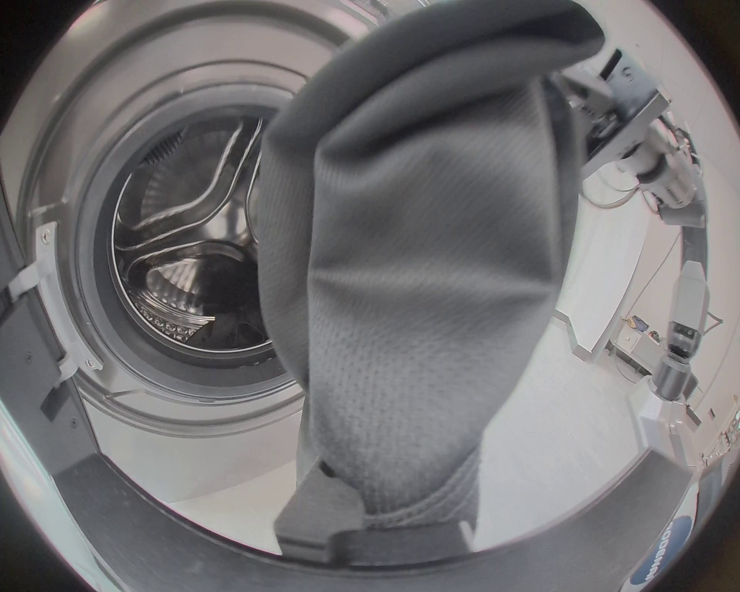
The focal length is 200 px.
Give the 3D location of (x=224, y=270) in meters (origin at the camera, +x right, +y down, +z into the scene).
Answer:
(-0.332, -0.058, 0.396)

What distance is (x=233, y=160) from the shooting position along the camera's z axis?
295 mm

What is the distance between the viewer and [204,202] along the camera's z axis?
29.0cm

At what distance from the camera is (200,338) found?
31.4 centimetres

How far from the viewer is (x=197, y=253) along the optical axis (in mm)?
336

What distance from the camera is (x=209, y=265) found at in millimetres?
368

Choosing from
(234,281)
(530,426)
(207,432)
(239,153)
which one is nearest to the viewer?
(207,432)

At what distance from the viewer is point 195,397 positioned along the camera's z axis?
16.5cm

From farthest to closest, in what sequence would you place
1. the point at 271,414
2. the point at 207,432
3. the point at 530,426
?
the point at 530,426
the point at 271,414
the point at 207,432

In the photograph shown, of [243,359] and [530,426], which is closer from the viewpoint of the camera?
[243,359]

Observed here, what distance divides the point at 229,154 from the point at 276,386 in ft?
1.39

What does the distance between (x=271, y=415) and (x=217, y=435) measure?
85 mm

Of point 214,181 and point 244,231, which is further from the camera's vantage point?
point 244,231

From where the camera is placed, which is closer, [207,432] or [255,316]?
[207,432]

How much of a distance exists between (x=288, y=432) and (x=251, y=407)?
12.1cm

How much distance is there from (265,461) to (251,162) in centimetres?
60.1

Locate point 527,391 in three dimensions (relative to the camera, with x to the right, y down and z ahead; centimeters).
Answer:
(75.4, 45.4, 74.3)

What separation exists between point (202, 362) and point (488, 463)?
29.43 inches

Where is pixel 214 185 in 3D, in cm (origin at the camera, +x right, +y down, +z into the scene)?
(-29.4, -20.9, 29.1)

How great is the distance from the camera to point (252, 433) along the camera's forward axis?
9.41 inches

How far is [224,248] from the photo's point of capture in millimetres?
366

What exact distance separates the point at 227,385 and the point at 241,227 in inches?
12.59

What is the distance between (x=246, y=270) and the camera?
1.411ft
